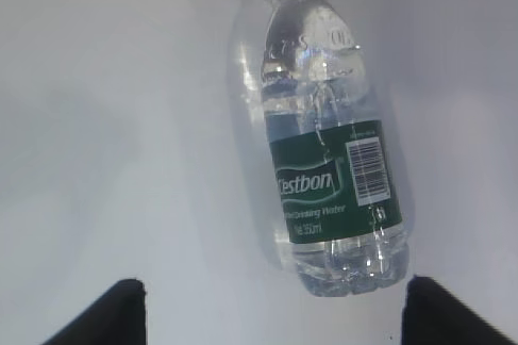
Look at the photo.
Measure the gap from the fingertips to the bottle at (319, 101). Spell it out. six inches
